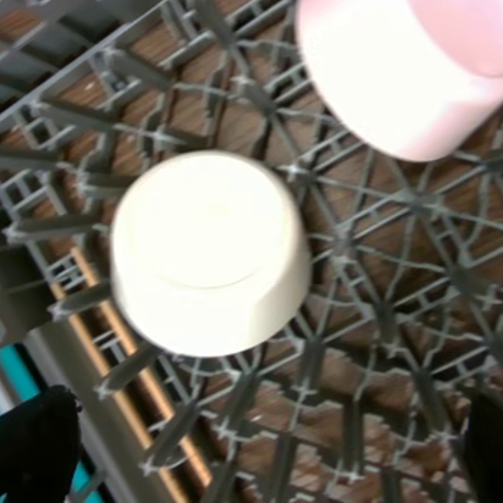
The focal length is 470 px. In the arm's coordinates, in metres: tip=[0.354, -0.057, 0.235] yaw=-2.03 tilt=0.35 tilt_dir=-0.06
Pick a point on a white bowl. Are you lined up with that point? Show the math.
White bowl: pixel (209, 241)
Spot straight below the gripper: (319, 258)
Error right in the picture ~ -0.052 m
Error up in the picture ~ 0.019 m
Picture right, in the arm's axes = (cos(yaw), sin(yaw)) = (cos(-2.03), sin(-2.03)) = (-0.443, -0.896)
Picture up, in the arm's axes = (-sin(yaw), cos(yaw)) = (0.896, -0.443)
Move = error right * picture right + error up * picture up = -0.052 * (-0.443, -0.896) + 0.019 * (0.896, -0.443) = (0.040, 0.038) m
Goal = tip + move = (0.354, -0.057) + (0.040, 0.038) = (0.394, -0.019) m
Length of the move = sqrt(0.040**2 + 0.038**2) = 0.055 m
Lined up (within 0.02 m)? 0.055 >= 0.02, so no
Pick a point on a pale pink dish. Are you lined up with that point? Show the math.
Pale pink dish: pixel (414, 54)
Spot straight below the gripper: (319, 258)
Error right in the picture ~ 0.041 m
Error up in the picture ~ 0.102 m
Picture right, in the arm's axes = (cos(yaw), sin(yaw)) = (cos(-2.03), sin(-2.03)) = (-0.443, -0.896)
Picture up, in the arm's axes = (-sin(yaw), cos(yaw)) = (0.896, -0.443)
Move = error right * picture right + error up * picture up = 0.041 * (-0.443, -0.896) + 0.102 * (0.896, -0.443) = (0.073, -0.082) m
Goal = tip + move = (0.354, -0.057) + (0.073, -0.082) = (0.427, -0.139) m
Length of the move = sqrt(0.073**2 + (-0.082)**2) = 0.110 m
Lined up (within 0.02 m)? 0.110 >= 0.02, so no
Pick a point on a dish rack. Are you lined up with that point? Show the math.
Dish rack: pixel (497, 251)
Spot straight below the gripper: (319, 258)
Error right in the picture ~ 0.113 m
Error up in the picture ~ 0.008 m
Picture right, in the arm's axes = (cos(yaw), sin(yaw)) = (cos(-2.03), sin(-2.03)) = (-0.443, -0.896)
Picture up, in the arm's axes = (-sin(yaw), cos(yaw)) = (0.896, -0.443)
Move = error right * picture right + error up * picture up = 0.113 * (-0.443, -0.896) + 0.008 * (0.896, -0.443) = (-0.043, -0.105) m
Goal = tip + move = (0.354, -0.057) + (-0.043, -0.105) = (0.311, -0.162) m
Length of the move = sqrt((-0.043)**2 + (-0.105)**2) = 0.113 m
Lined up (within 0.02 m)? 0.113 >= 0.02, so no
